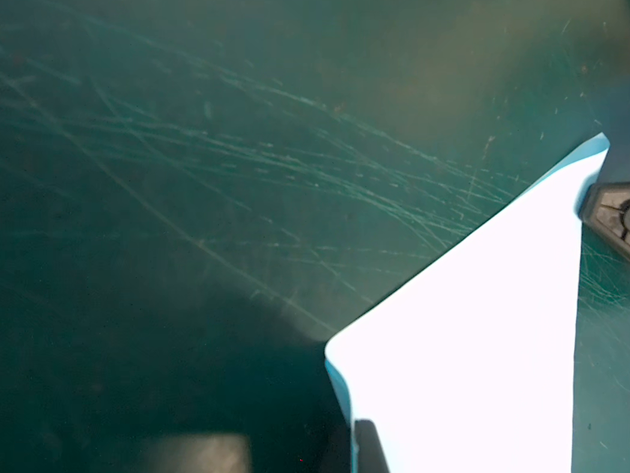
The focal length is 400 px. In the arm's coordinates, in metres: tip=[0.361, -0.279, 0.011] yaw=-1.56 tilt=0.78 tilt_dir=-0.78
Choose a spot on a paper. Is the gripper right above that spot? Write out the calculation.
Paper: at (450, 365)
Spot straight below the gripper: (354, 416)
Error right in the picture ≈ 0.032 m
Error up in the picture ≈ 0.005 m
Picture right, in the arm's axes = (cos(yaw), sin(yaw)) = (cos(-1.56), sin(-1.56)) = (0.011, -1.000)
Picture up, in the arm's axes = (-sin(yaw), cos(yaw)) = (1.000, 0.011)
Move = error right * picture right + error up * picture up = 0.032 * (0.011, -1.000) + 0.005 * (1.000, 0.011) = (0.005, -0.032) m
New position = tip + move = (0.361, -0.279) + (0.005, -0.032) = (0.366, -0.311) m
Distance to move = sqrt(0.005^2 + (-0.032)^2) = 0.032 m
Lined up (within 0.02 m)? 0.032 >= 0.02, so no
